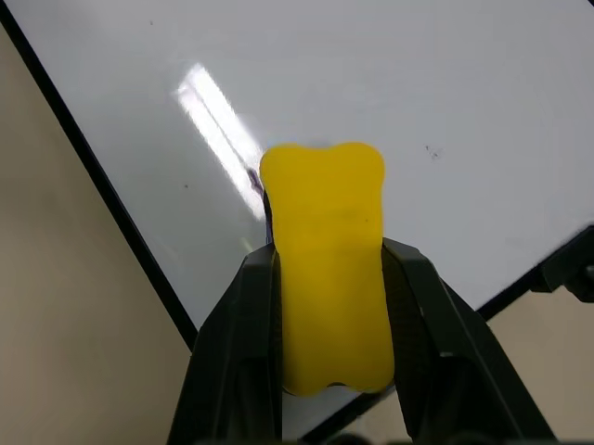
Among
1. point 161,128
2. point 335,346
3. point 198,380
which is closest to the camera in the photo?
point 198,380

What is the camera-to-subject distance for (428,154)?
0.121m

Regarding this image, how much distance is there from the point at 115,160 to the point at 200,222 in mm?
33

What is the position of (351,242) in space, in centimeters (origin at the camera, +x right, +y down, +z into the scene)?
(1.5, 0.5, 9.4)

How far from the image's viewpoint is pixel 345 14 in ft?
0.434

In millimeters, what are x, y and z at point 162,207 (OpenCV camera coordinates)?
(-39, -4, 110)

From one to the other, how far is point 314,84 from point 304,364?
91mm

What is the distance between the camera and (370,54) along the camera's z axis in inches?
5.10

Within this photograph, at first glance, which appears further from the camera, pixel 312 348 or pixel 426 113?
pixel 426 113

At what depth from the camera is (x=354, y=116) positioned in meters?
0.124

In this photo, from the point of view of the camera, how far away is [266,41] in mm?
128

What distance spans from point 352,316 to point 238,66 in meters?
0.091

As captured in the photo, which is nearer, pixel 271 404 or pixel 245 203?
pixel 271 404

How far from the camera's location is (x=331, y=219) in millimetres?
96

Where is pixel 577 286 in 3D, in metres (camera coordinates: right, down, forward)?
(0.087, 0.020, 0.110)

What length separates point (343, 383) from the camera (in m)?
0.082

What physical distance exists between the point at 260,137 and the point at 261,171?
2.4 cm

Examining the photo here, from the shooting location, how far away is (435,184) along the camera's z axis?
118 mm

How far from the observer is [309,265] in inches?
3.61

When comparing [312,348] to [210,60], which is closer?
[312,348]

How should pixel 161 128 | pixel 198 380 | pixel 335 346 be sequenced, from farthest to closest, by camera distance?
pixel 161 128 → pixel 335 346 → pixel 198 380

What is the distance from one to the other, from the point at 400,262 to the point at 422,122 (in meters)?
0.064

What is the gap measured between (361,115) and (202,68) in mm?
56
